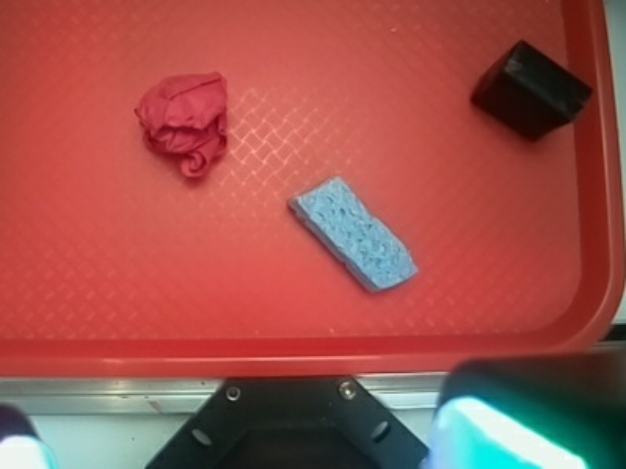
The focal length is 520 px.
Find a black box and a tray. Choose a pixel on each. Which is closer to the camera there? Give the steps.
Black box: pixel (532, 88), depth ~ 25.4 cm
Tray: pixel (87, 262), depth ~ 28.3 cm
Comparison: 25.4 < 28.3
Closer: black box
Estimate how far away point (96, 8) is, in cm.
28.9
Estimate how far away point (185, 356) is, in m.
0.271
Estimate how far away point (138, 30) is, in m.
0.289
